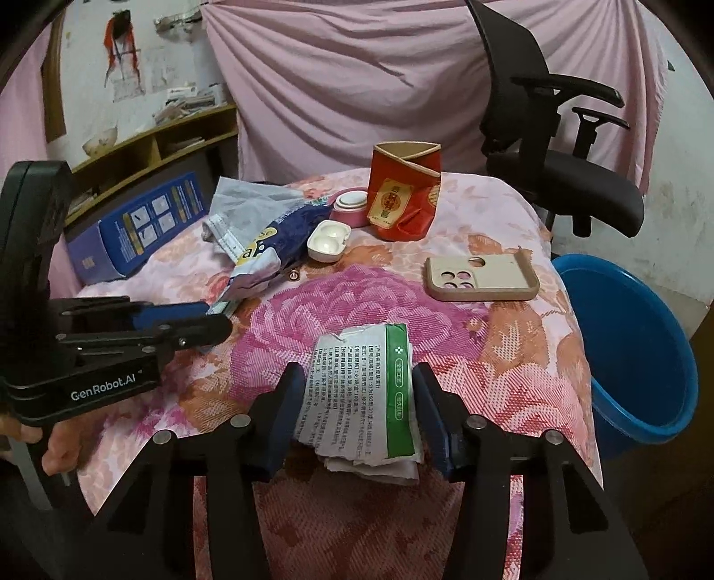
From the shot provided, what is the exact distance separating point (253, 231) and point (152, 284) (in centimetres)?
12.9

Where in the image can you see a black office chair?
(576, 178)

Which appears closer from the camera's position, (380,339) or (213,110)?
(380,339)

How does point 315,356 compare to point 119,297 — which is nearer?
point 315,356

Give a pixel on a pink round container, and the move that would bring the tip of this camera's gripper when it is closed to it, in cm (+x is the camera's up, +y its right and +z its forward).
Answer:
(350,205), offset (12.8, -0.4, 13.5)

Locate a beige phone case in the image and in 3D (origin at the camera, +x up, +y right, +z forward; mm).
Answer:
(480, 279), at (12, 84, 168)

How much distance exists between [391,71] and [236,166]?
0.954 metres

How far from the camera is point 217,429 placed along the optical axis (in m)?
0.068

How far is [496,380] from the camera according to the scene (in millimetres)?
116

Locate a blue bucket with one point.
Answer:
(625, 353)

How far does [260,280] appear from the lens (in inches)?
6.40

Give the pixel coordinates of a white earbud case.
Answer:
(328, 241)

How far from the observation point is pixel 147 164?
0.714m

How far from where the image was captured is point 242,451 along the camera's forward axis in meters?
0.063

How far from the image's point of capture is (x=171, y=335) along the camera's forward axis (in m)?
0.121

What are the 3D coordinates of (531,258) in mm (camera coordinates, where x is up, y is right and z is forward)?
(30, 137, 179)

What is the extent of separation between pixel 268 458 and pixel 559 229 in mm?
1289

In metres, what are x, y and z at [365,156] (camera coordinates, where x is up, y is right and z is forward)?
(0.557, 0.047, 0.982)

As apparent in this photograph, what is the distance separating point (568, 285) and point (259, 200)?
367 mm

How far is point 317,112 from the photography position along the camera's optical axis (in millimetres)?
909

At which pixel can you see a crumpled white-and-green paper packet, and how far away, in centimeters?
[366, 393], 10.5 centimeters

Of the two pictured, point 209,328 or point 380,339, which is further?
point 209,328

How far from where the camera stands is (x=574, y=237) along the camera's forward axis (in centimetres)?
90.3
